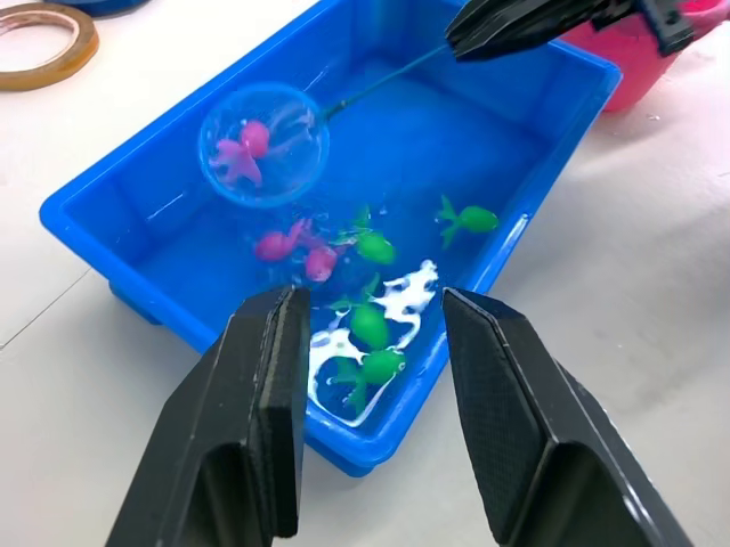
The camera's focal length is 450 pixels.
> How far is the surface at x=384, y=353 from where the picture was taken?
24.0 centimeters
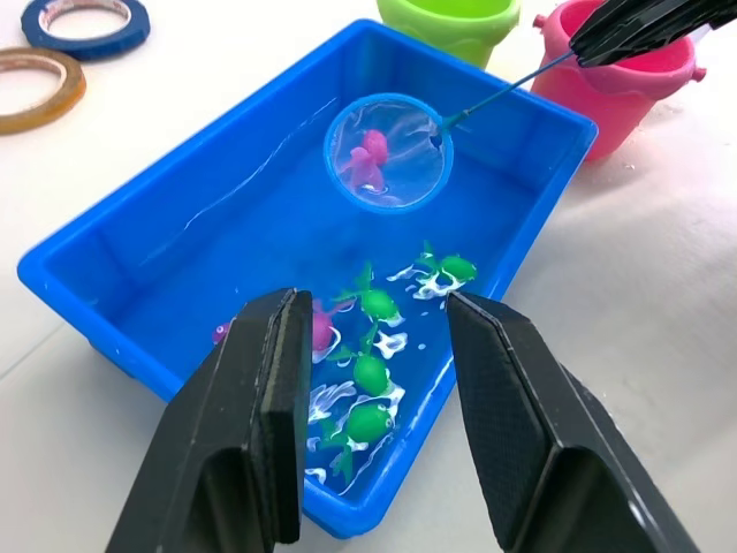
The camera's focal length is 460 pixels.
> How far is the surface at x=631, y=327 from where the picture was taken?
32.0 centimeters
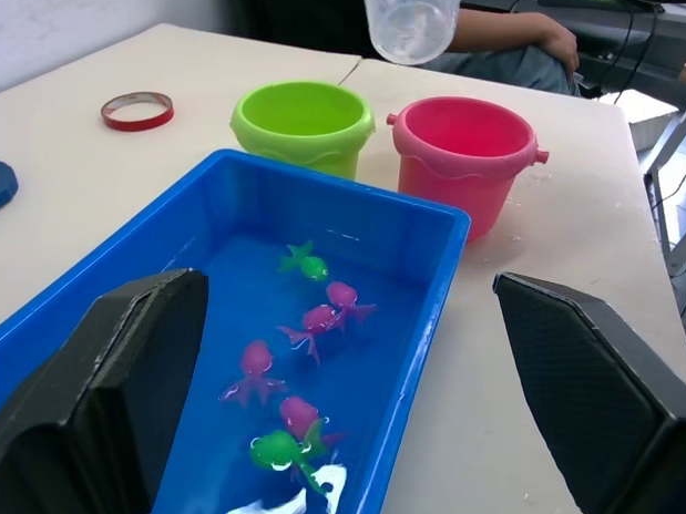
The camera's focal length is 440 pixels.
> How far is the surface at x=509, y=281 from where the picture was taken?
9.3 centimeters
